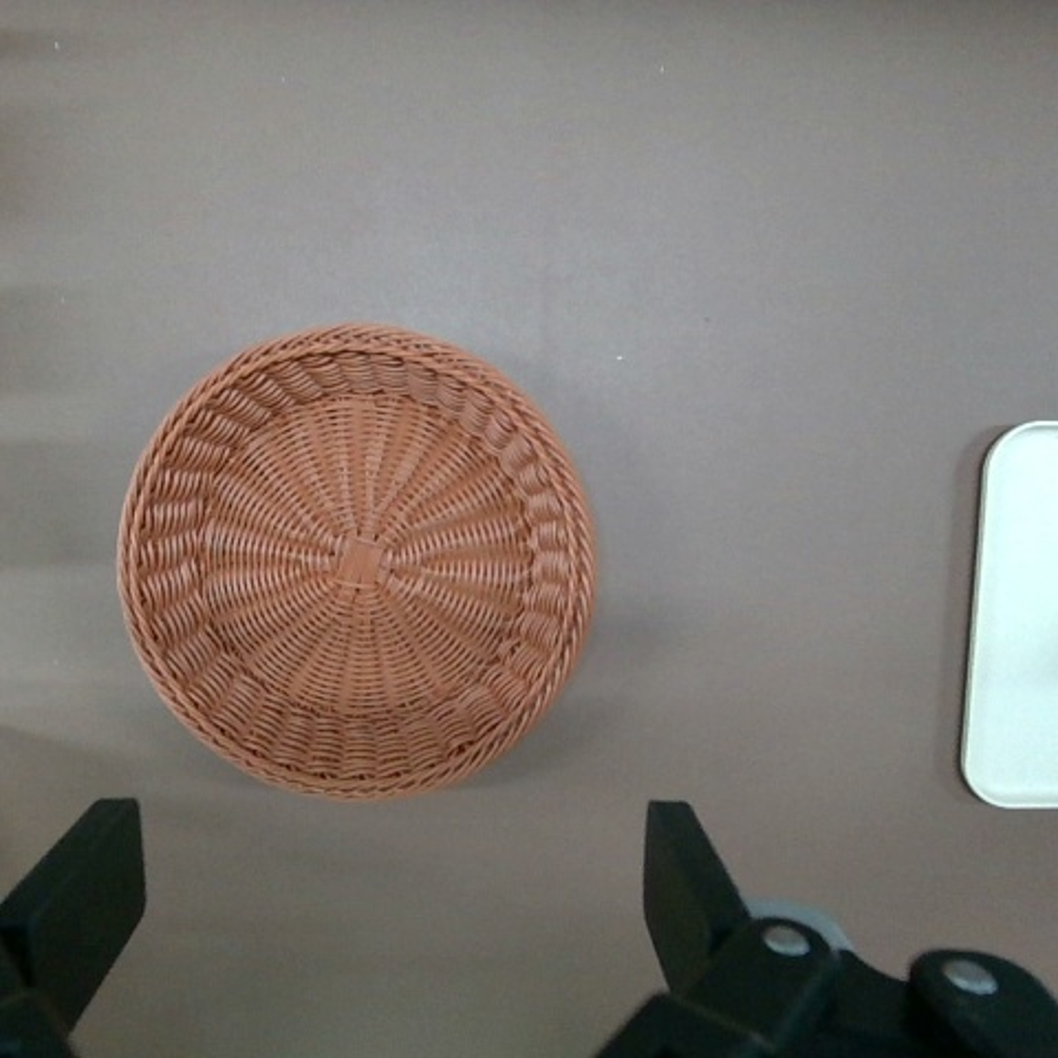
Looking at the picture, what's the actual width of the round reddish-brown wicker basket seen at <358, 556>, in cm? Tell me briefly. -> Around 29.0 centimeters across.
